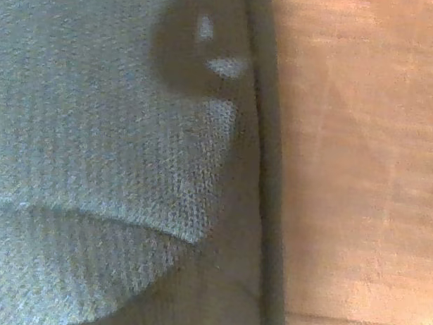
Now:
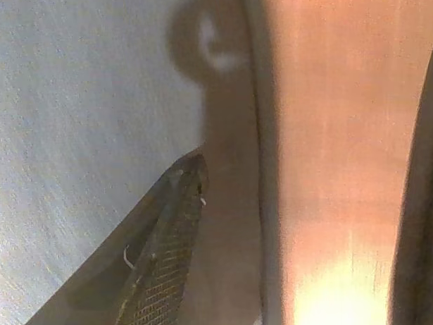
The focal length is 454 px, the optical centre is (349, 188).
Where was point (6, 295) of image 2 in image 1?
out of view
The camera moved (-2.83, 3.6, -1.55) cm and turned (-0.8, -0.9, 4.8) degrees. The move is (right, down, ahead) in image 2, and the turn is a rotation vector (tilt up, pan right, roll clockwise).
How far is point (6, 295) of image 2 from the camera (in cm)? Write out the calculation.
Match in image 1: out of view, so can't triangulate
Estimated depth ≈ 15.1 cm
